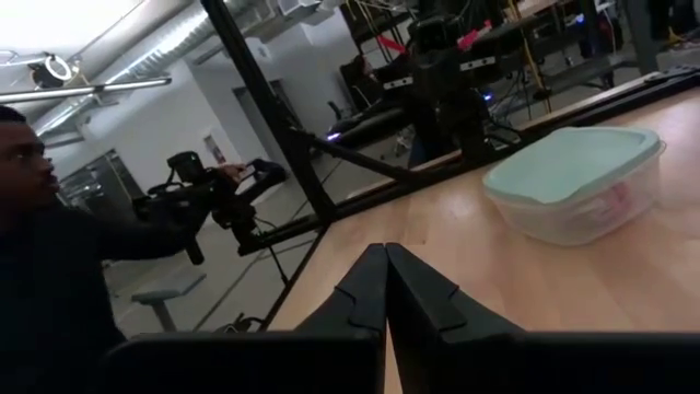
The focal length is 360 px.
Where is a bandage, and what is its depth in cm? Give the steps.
Position in the image: (616, 205)
Opposite edges: (595, 219), (628, 191)
Size in pixels = √((628 - 595)² + (219 - 191)²) = 43 px
Actual size ≈ 4.3 cm
Distance from the camera = focal length × actual size / size in pixels = 360 × 4.3 / 43 = 36.0 cm
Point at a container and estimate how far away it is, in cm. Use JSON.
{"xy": [569, 164], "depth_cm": 40.7}
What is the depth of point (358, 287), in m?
0.07
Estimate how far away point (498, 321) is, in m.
0.06
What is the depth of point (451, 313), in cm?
6.4
